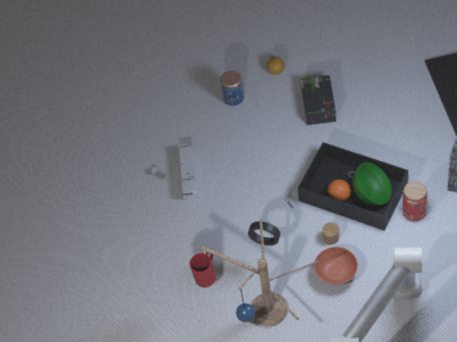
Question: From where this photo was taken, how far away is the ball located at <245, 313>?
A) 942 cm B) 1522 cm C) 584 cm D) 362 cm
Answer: D

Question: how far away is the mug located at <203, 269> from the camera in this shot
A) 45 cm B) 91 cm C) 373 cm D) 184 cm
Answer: C

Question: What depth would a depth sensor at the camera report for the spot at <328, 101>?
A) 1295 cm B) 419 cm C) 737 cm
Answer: B

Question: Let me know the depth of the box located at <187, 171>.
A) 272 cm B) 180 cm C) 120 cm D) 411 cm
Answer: D

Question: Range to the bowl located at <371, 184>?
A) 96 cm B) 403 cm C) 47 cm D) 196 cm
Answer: B

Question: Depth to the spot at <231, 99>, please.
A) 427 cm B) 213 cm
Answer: A

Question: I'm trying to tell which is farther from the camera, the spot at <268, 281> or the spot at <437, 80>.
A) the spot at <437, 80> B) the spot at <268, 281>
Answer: A

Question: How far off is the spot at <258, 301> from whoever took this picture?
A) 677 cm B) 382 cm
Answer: B

